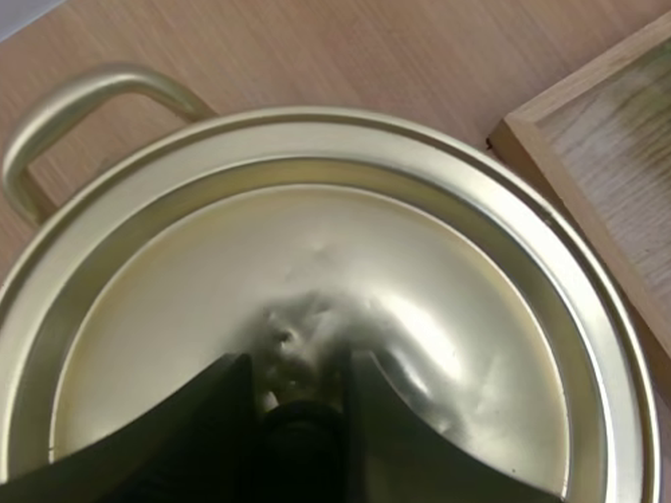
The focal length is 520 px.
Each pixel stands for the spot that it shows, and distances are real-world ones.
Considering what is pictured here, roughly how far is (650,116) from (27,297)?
21.8cm

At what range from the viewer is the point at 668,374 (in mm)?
177

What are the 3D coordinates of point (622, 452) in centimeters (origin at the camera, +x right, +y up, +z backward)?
(7.1, -5.0, -12.4)

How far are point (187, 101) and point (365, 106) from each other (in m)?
0.093

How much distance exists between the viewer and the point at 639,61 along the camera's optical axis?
7.31 inches

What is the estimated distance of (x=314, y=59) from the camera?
0.215 meters

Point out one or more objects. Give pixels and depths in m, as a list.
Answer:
- lid (321, 291): 0.139 m

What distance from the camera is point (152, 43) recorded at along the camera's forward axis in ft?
0.725

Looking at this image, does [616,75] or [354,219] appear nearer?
[354,219]

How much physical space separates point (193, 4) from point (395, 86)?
0.092 metres

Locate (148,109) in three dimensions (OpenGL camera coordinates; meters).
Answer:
(-0.077, 0.058, -0.218)

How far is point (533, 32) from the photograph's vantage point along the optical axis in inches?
8.23

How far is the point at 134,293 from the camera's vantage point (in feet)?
0.467

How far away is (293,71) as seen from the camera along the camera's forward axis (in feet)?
0.706

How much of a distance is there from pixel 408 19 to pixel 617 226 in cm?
11.7

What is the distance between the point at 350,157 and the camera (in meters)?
0.137

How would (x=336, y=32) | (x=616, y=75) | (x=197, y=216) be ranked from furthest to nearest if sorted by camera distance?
(x=336, y=32) > (x=616, y=75) > (x=197, y=216)

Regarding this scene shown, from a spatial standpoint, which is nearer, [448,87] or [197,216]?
[197,216]
